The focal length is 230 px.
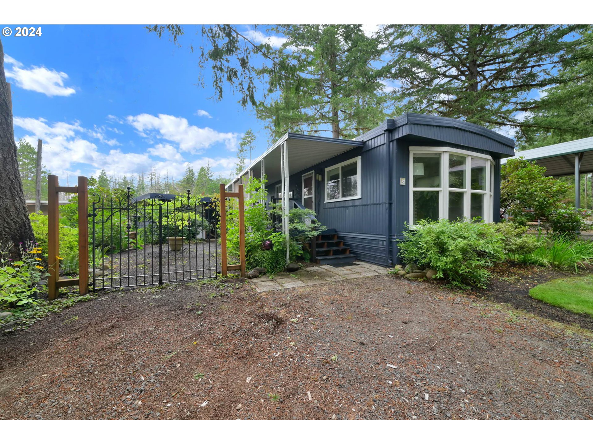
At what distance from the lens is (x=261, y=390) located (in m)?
1.53

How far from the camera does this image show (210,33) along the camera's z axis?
3393 mm

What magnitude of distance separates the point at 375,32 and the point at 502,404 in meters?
11.8

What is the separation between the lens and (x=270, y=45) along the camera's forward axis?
12.3 ft

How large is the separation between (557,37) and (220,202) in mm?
12261

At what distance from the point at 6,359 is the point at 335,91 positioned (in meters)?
11.3

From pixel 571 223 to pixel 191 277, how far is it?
932cm

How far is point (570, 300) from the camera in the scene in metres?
3.11

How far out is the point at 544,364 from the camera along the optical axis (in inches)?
71.7

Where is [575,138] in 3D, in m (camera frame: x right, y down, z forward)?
(11.18, -3.36, 9.34)

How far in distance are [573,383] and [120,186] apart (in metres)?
38.0

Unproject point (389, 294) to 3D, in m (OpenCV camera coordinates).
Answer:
(1.39, 1.07, 3.50)

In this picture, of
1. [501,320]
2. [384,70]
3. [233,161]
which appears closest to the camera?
[501,320]

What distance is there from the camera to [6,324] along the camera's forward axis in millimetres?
2414

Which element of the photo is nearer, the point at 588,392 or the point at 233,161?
the point at 588,392

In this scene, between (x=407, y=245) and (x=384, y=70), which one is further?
(x=384, y=70)

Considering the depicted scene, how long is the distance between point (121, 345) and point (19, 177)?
2954mm

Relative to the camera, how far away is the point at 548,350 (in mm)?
2023

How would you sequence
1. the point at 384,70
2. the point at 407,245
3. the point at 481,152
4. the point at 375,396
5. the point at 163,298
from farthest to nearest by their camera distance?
the point at 384,70 → the point at 481,152 → the point at 407,245 → the point at 163,298 → the point at 375,396

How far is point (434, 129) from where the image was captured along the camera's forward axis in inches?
191

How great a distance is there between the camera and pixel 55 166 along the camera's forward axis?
15.4m

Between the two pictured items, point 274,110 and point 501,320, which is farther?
point 274,110

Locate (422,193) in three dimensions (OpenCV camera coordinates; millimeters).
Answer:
(2799, -644, 5199)
